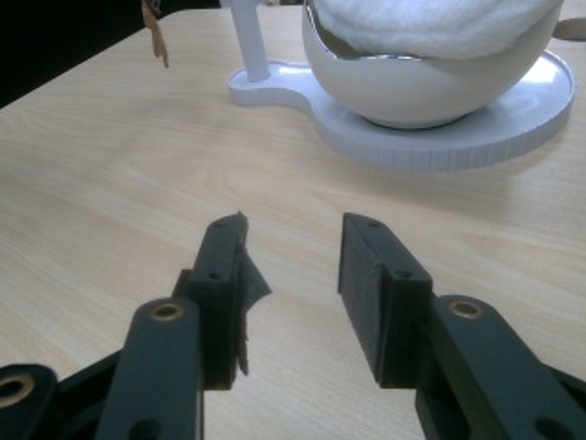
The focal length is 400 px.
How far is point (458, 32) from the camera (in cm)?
16.6
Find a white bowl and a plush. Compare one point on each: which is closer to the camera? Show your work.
White bowl: pixel (407, 92), depth ≈ 20.1 cm
Plush: pixel (451, 30), depth ≈ 16.6 cm
Comparison: 16.6 < 20.1
Closer: plush
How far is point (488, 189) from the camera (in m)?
0.21
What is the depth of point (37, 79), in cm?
59.3
